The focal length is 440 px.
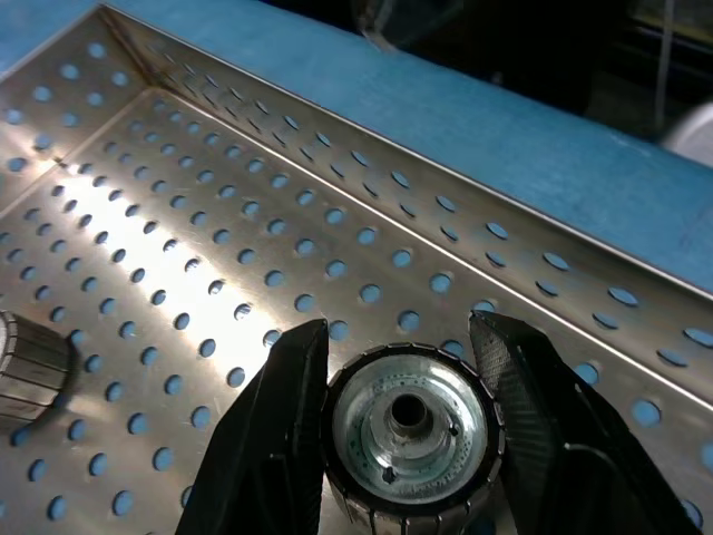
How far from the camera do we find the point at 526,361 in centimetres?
7.6

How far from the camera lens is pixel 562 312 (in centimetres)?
12.7

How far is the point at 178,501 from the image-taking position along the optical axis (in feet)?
0.417

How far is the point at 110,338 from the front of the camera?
157mm

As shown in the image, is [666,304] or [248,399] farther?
[666,304]

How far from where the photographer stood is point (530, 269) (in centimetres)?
12.2

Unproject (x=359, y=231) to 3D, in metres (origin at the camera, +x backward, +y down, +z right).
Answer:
(-0.155, -0.015, 0.002)

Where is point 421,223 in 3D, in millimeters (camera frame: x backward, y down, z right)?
(-145, -17, 22)

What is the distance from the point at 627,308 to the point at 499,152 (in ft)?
0.217

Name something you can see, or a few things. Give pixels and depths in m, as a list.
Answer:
- roller (411, 440): 0.083 m

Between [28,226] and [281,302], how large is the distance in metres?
0.134

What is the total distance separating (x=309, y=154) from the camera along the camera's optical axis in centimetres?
16.2

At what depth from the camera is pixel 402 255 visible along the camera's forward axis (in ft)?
0.485

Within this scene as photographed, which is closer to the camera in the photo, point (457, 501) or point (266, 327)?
point (457, 501)

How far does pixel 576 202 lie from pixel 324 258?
8.3 cm

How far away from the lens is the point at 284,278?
15.2 centimetres

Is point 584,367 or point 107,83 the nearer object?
point 584,367

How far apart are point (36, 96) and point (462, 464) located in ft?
0.749
